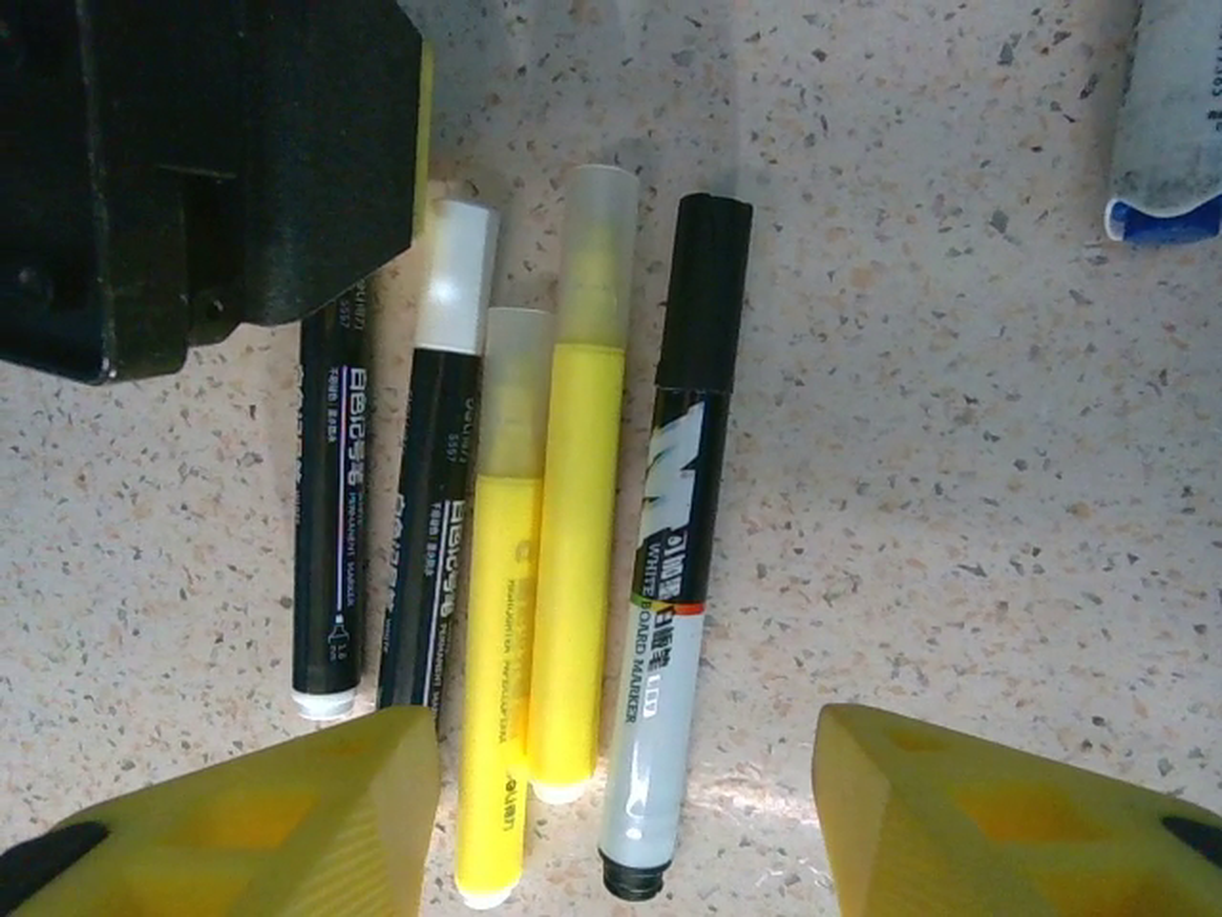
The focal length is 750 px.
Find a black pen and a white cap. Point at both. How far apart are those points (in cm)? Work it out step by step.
Black pen: at (329, 545), depth ≈ 16.7 cm
White cap: at (459, 258), depth ≈ 15.5 cm
Difference in the image plane ≈ 6.8 cm
Depth difference = 16.7 − 15.5 = 1.2 cm
Total distance = √(difference in the image plane² + depth difference²) = √(6.8² + 1.2²) = 6.9 cm
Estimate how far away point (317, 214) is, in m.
0.112
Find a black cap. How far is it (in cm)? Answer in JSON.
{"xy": [707, 268], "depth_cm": 14.5}
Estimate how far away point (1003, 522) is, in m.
0.148
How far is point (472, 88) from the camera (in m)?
0.165
